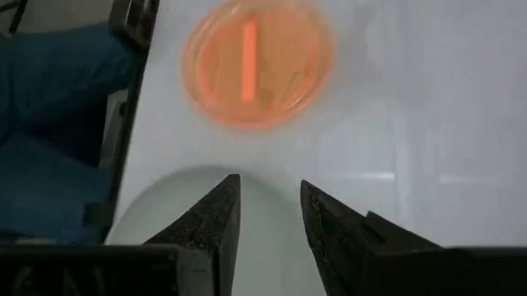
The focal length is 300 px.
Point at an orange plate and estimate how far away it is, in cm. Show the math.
Location: (259, 56)
Endpoints: (201, 107), (316, 10)
Span in the image = √((316 - 201)² + (107 - 10)²) = 150 px
Real span ≈ 15.5 cm
Distance from the camera = focal length × real span / span in the image = 300 × 15.5 / 150 = 31.0 cm
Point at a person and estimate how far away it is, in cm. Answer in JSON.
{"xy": [28, 124], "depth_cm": 46.8}
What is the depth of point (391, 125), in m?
0.257
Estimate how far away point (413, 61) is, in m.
0.269
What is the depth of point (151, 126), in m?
0.323
